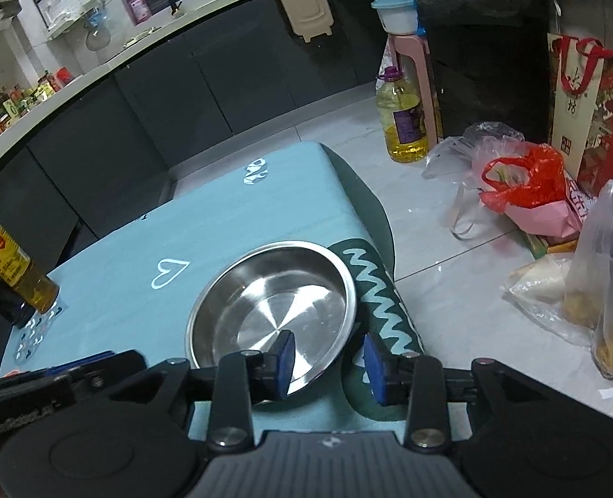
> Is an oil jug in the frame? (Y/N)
Y
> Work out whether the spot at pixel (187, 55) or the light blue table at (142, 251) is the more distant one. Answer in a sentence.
It's the spot at pixel (187, 55).
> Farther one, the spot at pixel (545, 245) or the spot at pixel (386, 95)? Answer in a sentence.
The spot at pixel (386, 95), it's more distant.
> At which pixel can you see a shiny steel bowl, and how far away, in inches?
(271, 300), 10.1 in
